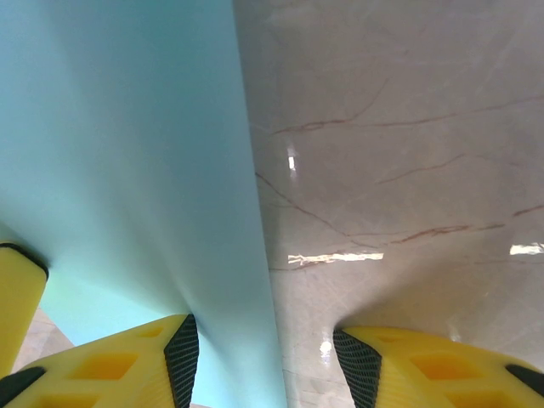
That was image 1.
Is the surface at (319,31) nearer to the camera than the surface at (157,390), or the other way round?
The surface at (319,31).

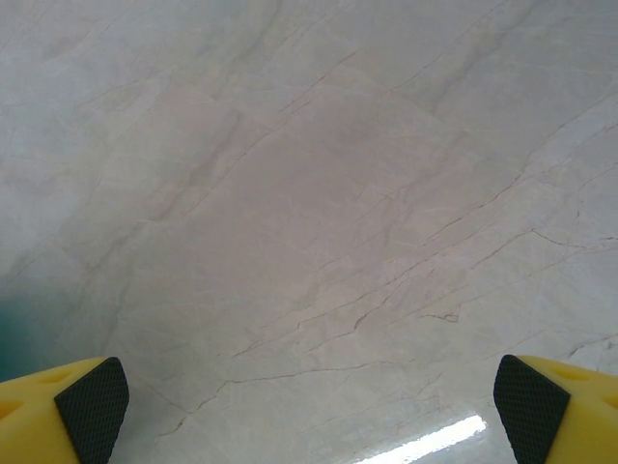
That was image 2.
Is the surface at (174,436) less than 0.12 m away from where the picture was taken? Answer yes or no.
No.

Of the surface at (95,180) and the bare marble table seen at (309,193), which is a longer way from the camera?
The surface at (95,180).

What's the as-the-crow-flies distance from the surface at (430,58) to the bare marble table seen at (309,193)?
0.106 m.

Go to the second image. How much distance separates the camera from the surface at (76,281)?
0.271 m.

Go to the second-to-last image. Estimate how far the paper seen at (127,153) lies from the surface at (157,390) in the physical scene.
0.046 m.

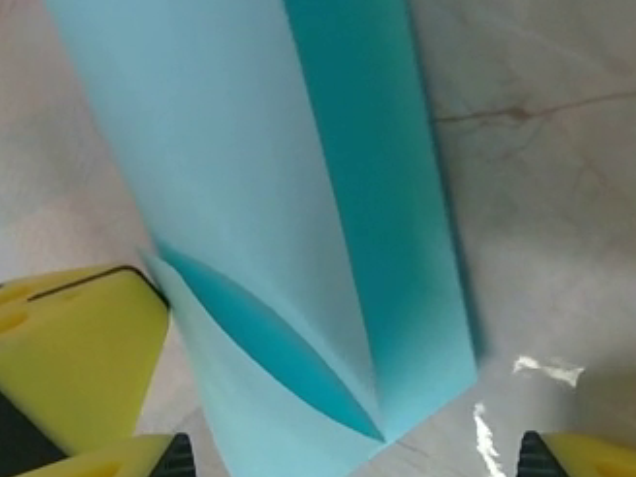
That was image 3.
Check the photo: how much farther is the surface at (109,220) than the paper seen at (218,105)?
0.093 m.

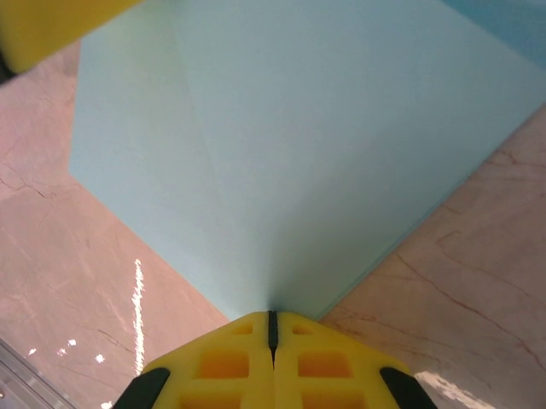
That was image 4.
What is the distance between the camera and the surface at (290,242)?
0.081 m.

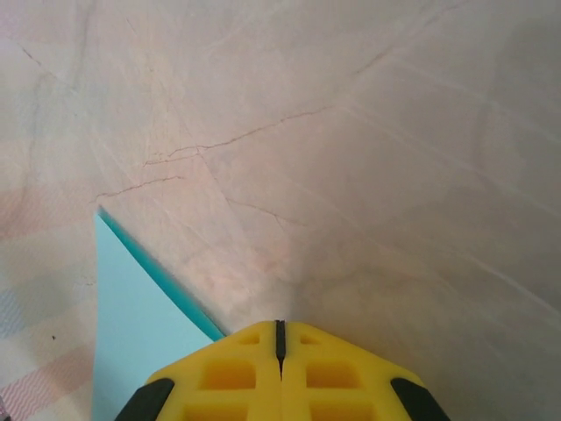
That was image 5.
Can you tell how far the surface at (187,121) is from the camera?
0.100 m.

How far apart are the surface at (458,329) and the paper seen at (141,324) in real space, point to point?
0.136 m.

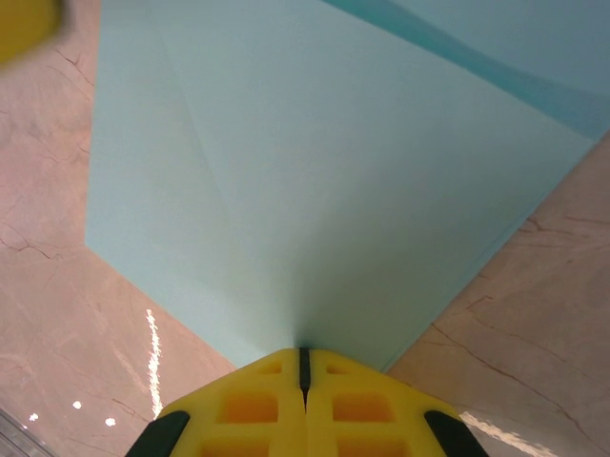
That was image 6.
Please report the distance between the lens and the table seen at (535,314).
0.064 m.

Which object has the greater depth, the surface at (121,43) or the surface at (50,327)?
The surface at (50,327).

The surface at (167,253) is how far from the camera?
0.103 m.

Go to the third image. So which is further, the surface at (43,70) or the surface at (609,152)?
The surface at (43,70).

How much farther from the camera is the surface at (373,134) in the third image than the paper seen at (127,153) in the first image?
0.020 m.

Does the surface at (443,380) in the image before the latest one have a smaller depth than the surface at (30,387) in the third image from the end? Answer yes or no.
Yes.

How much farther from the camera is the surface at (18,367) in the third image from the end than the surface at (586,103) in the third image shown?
0.176 m.

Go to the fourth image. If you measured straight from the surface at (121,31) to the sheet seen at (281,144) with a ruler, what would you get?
0.050 m.

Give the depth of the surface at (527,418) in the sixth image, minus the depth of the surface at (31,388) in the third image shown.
-0.066 m.

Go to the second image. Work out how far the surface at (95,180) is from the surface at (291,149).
0.146 m.

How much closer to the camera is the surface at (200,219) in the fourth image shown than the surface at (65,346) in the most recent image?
0.064 m.

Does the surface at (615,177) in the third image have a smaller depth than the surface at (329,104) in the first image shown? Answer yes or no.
No.

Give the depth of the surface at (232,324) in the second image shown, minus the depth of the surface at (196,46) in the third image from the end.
0.169 m.

